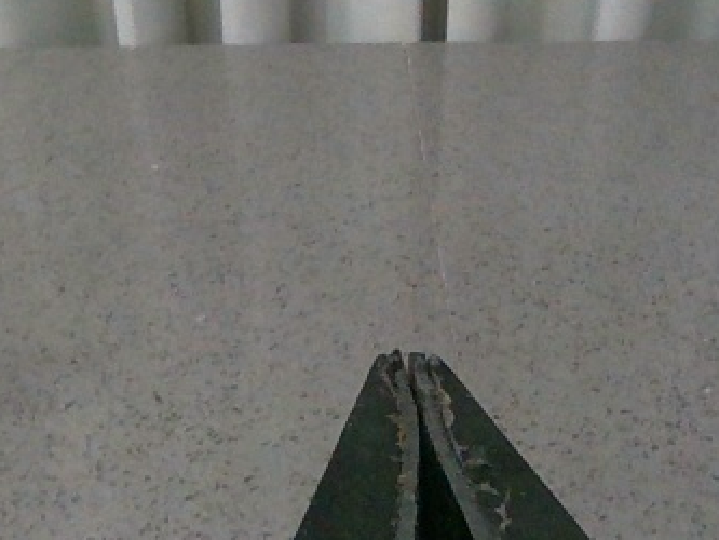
Which of the surface at [696, 158] and the surface at [111, 502] is at the greater distance from the camera? -> It's the surface at [696, 158].
Depth reading at the surface at [551, 11] in m? -> Around 0.688 metres.
Determine the distance from the surface at [29, 20] to the surface at [545, 443]. Give it in m. -> Somewhere around 0.550 metres.
Please estimate how far the surface at [551, 11] lies from the surface at [111, 502]. Give it in m. -> Roughly 0.539 metres in a straight line.
How far does the camera sit from the surface at [219, 165] in m? -> That's 0.499 metres.
